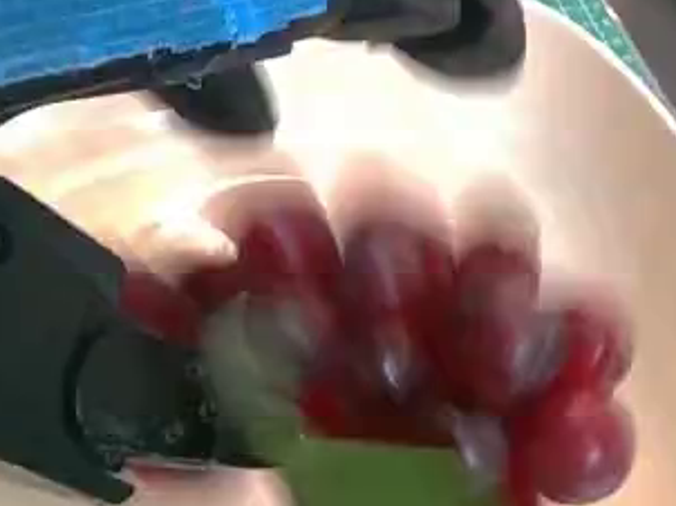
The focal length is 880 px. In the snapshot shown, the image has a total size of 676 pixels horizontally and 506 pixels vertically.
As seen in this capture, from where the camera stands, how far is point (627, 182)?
275mm

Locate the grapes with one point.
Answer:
[410,336]

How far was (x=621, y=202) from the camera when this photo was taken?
10.91 inches

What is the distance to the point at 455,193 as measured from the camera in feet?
0.96

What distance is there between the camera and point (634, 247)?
10.75 inches
